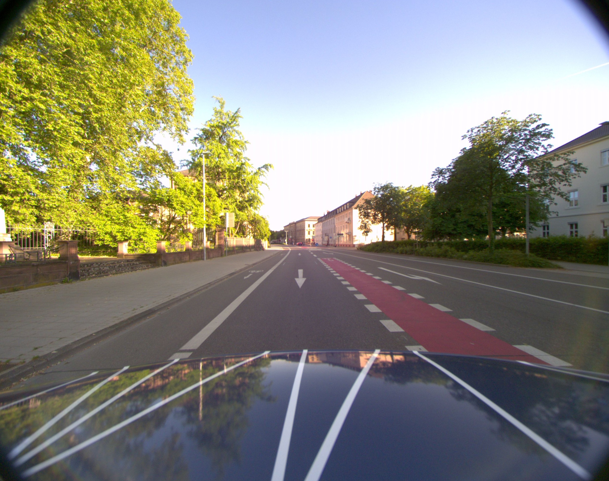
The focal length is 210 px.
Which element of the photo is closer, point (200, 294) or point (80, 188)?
point (200, 294)

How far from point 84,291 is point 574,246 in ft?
86.1

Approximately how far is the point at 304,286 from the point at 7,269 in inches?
368

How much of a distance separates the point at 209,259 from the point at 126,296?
490 inches

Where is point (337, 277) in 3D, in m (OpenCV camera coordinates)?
(1.42, 1.56, 9.66)

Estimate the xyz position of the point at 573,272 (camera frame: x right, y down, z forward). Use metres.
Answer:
(14.26, 1.58, 11.40)

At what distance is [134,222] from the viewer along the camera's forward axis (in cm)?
1469

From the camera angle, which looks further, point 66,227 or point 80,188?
point 80,188

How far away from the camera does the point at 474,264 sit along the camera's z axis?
49.3 ft

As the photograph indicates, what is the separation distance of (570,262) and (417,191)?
33875 millimetres

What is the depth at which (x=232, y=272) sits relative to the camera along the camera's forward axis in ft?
37.9

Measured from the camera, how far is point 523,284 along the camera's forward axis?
7.91 meters

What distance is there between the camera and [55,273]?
711 cm

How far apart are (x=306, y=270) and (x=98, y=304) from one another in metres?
8.51

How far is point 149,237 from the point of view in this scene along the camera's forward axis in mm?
14575

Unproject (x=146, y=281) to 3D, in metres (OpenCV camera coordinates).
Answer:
(-6.35, 1.55, 8.51)

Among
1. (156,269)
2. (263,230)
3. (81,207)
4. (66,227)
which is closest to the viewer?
(156,269)

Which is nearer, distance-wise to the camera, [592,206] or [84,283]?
[84,283]

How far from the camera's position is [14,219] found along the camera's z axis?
49.0ft

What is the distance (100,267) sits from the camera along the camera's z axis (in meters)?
9.79

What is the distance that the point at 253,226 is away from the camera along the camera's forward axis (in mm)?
43808

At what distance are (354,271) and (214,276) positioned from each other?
7014mm

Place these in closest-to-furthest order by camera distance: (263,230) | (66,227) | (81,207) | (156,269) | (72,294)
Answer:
(72,294) → (156,269) → (66,227) → (81,207) → (263,230)
